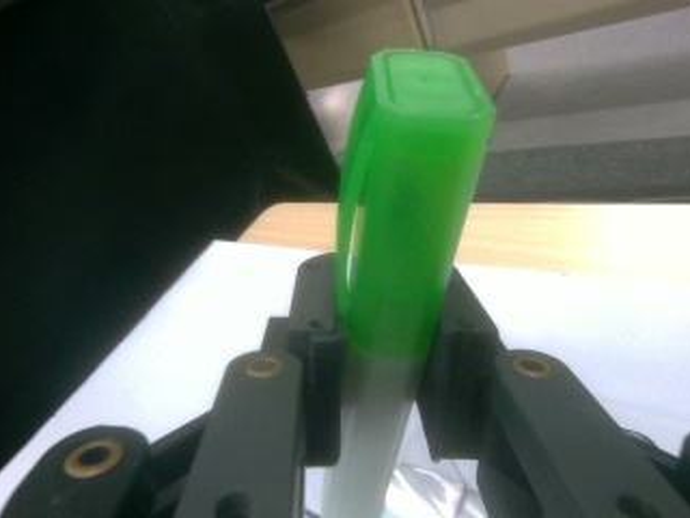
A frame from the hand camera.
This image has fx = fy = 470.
the spot at pixel (44, 188) distance from lens (m): 1.017
depth to the bright green cap located at (412, 203) (m): 0.067
the spot at pixel (419, 467) z distance from camera (m): 0.262
the spot at pixel (352, 419) vs the spot at pixel (251, 409) farther: spot at pixel (352, 419)
distance from camera to the spot at pixel (33, 346) (m): 0.998
